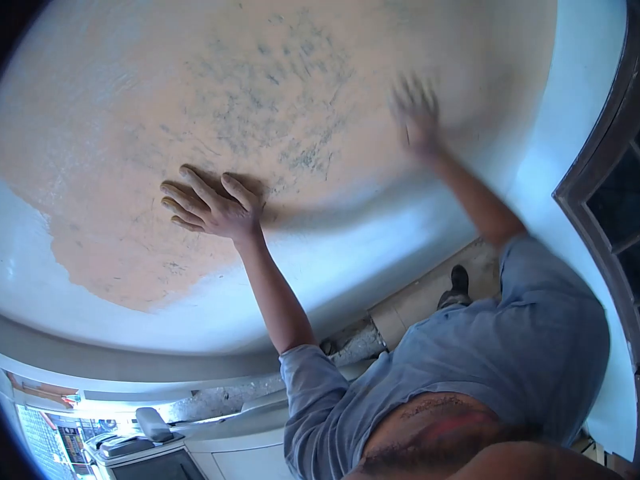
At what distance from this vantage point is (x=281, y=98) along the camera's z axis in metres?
0.261

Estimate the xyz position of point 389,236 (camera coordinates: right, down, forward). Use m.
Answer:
(0.207, -0.011, 0.719)

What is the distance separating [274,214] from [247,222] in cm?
8.0

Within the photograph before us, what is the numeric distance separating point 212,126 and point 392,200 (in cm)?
42.3

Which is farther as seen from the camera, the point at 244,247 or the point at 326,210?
the point at 326,210

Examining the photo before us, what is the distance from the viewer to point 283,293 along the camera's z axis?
42.3cm

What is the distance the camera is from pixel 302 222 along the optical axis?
0.492m

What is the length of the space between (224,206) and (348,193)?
24.2 cm

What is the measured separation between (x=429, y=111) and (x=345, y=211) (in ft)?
0.880

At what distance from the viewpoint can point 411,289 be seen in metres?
1.438

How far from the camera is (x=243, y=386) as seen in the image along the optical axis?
2.089 meters

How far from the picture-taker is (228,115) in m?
0.252

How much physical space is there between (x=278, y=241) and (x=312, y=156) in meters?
0.210

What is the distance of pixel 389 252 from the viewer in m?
0.866

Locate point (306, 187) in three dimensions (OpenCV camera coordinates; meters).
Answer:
(-0.023, -0.089, 0.412)

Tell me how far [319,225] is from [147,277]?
0.388 m

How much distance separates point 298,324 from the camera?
42.0cm

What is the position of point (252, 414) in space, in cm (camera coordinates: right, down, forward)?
(-37.4, 90.9, 101.6)

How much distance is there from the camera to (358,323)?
1.656 meters
